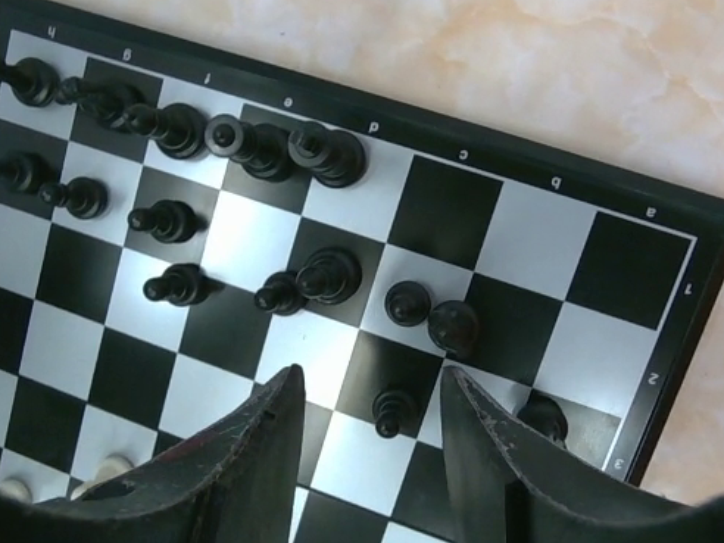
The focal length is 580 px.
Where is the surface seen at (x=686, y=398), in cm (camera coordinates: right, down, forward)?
(11.7, 4.5, 19.9)

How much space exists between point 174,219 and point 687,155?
18.0 centimetres

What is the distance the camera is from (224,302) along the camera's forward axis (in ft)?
0.700

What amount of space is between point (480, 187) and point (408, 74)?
53 millimetres

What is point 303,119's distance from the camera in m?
0.203

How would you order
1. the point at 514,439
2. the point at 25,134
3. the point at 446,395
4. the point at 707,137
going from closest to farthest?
the point at 514,439
the point at 446,395
the point at 707,137
the point at 25,134

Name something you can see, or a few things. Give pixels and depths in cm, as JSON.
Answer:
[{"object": "lone black pawn", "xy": [390, 412], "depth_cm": 19.2}]

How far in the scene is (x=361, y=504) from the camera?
0.682ft

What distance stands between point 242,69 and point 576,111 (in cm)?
11.8

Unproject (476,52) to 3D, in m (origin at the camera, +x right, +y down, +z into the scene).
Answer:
(0.041, -0.078, 0.207)

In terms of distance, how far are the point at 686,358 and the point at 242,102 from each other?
175mm

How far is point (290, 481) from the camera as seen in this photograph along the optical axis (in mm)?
120

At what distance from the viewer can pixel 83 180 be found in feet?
0.711

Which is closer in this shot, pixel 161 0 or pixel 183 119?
pixel 183 119

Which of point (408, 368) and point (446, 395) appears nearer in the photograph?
point (446, 395)

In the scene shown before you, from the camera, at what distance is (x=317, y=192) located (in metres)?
0.204

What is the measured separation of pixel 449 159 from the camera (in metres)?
0.194

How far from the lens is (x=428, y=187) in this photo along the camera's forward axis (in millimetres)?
196
